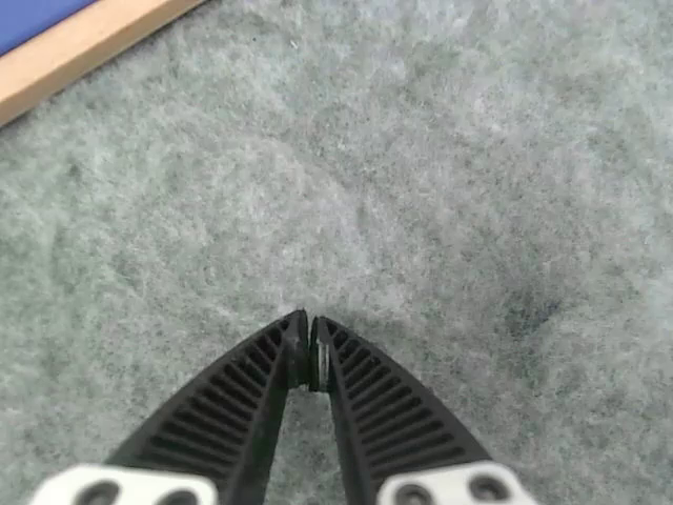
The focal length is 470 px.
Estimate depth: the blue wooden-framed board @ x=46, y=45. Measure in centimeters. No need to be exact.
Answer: It's roughly 12 cm from the lens.
